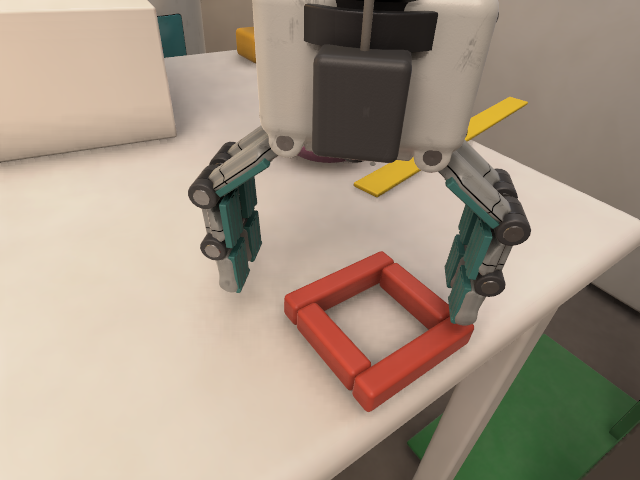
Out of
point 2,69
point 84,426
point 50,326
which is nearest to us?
point 84,426

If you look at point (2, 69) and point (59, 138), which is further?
point (59, 138)

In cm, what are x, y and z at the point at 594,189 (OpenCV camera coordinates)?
(89.2, -16.4, 133.7)

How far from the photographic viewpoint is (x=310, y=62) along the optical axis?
15.2 cm

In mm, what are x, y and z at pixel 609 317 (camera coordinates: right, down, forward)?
(957, 256, 1360)

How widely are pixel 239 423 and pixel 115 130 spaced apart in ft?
1.135

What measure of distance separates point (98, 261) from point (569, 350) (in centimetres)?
135.4

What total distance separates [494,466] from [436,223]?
2.789 ft

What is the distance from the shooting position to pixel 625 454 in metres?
0.594

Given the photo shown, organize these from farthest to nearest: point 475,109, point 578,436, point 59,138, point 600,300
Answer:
point 475,109
point 600,300
point 578,436
point 59,138

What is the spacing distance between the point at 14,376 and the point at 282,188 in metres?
0.245

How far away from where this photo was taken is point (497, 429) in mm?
1017

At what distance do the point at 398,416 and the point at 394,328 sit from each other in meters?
0.055

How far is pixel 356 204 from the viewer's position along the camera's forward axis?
0.376 m

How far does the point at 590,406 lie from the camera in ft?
3.546

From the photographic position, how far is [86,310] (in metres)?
0.262

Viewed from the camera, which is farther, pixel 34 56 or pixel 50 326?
pixel 34 56

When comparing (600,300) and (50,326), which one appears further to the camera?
(600,300)

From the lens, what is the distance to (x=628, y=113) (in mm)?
1195

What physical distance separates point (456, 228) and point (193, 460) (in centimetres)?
26.5

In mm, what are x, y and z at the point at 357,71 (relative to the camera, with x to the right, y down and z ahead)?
(12, -54, 131)

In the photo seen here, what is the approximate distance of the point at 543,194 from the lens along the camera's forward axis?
1.343 ft

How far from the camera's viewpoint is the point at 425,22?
0.444 ft
